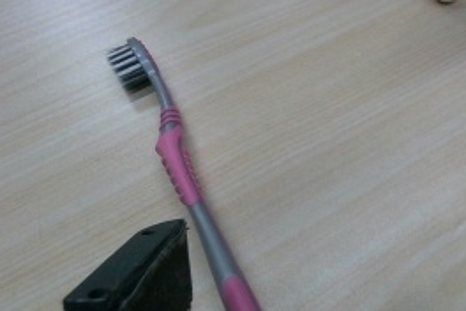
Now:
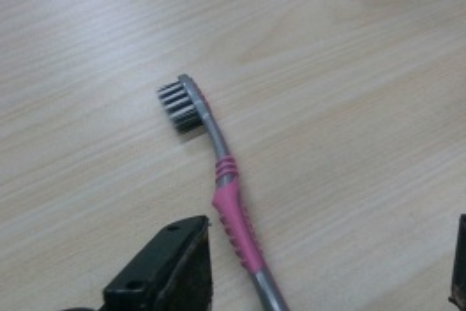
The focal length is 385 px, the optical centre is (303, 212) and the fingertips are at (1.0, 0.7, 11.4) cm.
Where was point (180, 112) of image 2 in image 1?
[128, 70]
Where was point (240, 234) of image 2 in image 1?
[179, 172]
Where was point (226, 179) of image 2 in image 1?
[168, 127]
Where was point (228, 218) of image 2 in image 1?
[168, 159]
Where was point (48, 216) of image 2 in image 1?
[0, 171]
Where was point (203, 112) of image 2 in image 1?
[149, 69]
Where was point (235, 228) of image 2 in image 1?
[175, 168]
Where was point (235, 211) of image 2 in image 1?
[176, 153]
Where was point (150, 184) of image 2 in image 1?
[100, 139]
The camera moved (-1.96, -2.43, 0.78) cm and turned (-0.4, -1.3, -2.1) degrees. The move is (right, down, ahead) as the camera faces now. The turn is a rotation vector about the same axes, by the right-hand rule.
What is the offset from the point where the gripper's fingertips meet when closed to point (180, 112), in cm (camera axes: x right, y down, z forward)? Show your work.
Match in image 1: (128, 70)
Lens distortion: small
With the camera's turn undone = (128, 70) rotated by (0.4, 1.3, 2.1) degrees = (143, 62)
Shift in y = 62 - 112 = -50 px
Pixels from centre = 62 - 212 = -150 px
Depth = (focal length * move down - pixels from centre * move ahead) / shift = (385 * (-2.43) - (-150) * 0.78) / (-50) = (-935.55 - (-117)) / (-50) = -818.55 / (-50) = 16.4 cm
Right of the camera = (x - centre x) * depth / focal length = (180 - 303) * 16.4 / 385 = -5.2 cm
Down from the camera = (y - centre y) * depth / focal length = (112 - 212) * 16.4 / 385 = -4.3 cm
From the fingertips = (right, down, depth) - fingertips = (-5.2, -4.3, 16.4) - (1.0, 0.7, 11.4) = (-6.2, -5.0, 5.0) cm
Would the fingertips close on that exact spot? no
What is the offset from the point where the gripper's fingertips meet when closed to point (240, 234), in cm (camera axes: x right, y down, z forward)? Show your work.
Match in image 1: (179, 172)
Lens distortion: small
With the camera's turn undone = (179, 172) rotated by (0.4, 1.3, 2.1) degrees = (190, 165)
Shift in y = 165 - 234 = -69 px
Pixels from centre = 165 - 212 = -47 px
Depth = (focal length * move down - pixels from centre * move ahead) / shift = (385 * (-2.43) - (-47) * 0.78) / (-69) = (-935.55 - (-36.66)) / (-69) = -898.89 / (-69) = 13.0 cm
Right of the camera = (x - centre x) * depth / focal length = (240 - 303) * 13.0 / 385 = -2.1 cm
Down from the camera = (y - centre y) * depth / focal length = (234 - 212) * 13.0 / 385 = 0.7 cm
From the fingertips = (right, down, depth) - fingertips = (-2.1, 0.7, 13.0) - (1.0, 0.7, 11.4) = (-3.1, 0.0, 1.6) cm
Would the fingertips close on that exact spot? no
